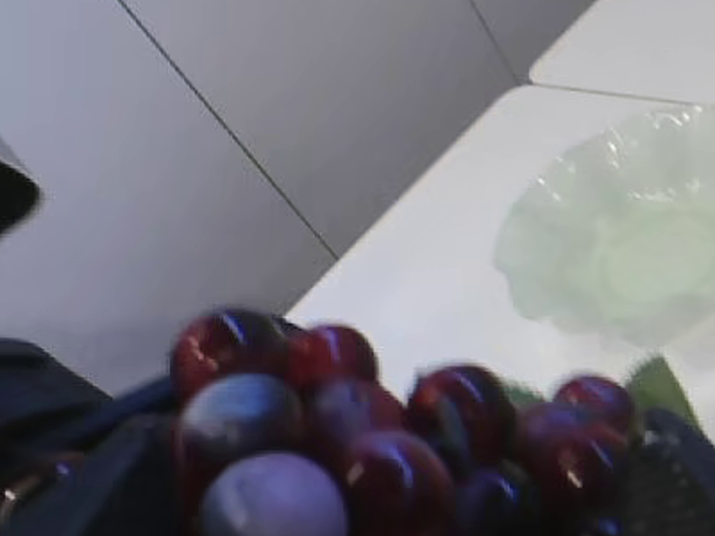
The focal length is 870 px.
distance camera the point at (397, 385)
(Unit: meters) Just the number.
0.717
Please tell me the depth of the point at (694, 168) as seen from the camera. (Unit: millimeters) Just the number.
668
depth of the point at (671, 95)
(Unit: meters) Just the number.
0.785
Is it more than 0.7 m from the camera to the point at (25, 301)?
yes
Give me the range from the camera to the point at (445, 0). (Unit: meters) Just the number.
1.357
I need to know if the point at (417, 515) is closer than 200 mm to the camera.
yes
